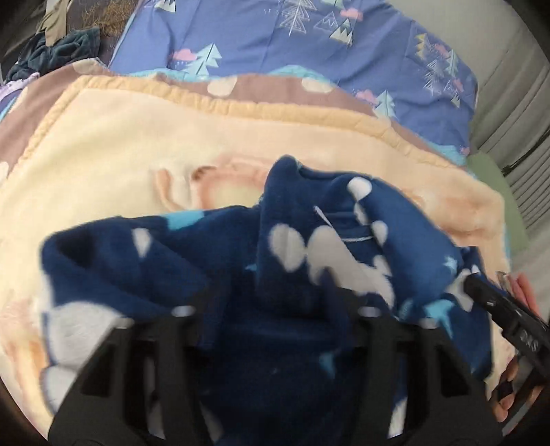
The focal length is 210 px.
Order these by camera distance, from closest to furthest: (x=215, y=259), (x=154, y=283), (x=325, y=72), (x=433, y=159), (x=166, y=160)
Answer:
(x=154, y=283) → (x=215, y=259) → (x=166, y=160) → (x=433, y=159) → (x=325, y=72)

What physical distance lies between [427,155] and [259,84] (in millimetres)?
415

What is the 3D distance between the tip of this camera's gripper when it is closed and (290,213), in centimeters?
4.1

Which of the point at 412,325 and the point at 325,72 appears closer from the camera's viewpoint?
the point at 412,325

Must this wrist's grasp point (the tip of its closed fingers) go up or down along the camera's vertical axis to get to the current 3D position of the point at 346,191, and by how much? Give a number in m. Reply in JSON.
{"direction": "up", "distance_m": 0.063}

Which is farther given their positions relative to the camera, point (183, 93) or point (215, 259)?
point (183, 93)

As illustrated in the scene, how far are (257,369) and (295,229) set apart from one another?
8.5 centimetres

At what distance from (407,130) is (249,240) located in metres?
0.55

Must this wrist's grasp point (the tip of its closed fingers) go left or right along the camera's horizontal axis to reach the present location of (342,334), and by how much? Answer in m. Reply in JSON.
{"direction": "right", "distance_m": 0.024}

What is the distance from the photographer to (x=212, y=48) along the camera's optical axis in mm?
454

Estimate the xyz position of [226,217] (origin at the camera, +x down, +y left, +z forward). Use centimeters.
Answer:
(-0.1, 3.3, 14.2)

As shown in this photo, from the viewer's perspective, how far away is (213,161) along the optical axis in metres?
0.24

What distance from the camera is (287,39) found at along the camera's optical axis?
0.47 meters

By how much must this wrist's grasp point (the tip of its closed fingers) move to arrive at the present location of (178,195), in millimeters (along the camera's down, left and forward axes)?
(-57, 92, 57)

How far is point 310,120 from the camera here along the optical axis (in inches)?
12.40

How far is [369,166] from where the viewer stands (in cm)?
29.7

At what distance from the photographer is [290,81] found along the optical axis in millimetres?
357

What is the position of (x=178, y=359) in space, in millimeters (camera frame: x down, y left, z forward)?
(42, 29, 48)

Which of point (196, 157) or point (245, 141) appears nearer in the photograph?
point (196, 157)

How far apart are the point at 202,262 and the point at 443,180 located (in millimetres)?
511

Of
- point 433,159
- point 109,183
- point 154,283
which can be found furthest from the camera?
point 433,159

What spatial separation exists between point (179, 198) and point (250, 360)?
0.16 meters

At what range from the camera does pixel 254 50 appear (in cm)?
47.9

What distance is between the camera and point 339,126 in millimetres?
315

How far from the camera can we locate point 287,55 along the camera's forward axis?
1.635 feet

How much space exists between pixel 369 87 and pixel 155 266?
76.5 centimetres

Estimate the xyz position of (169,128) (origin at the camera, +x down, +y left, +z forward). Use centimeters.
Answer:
(-13.0, 15.0, 25.6)
